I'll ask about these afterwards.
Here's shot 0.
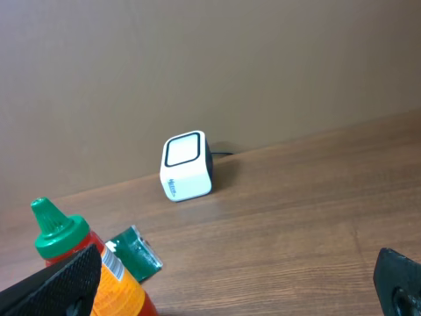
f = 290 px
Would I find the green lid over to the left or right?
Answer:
Left.
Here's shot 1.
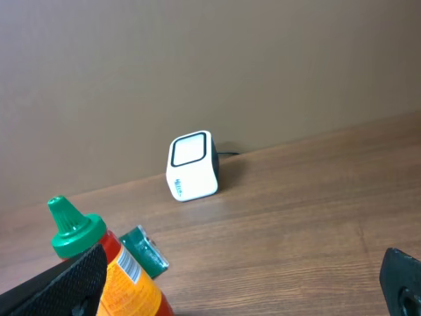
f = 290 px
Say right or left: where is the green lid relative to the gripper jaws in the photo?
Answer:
Left.
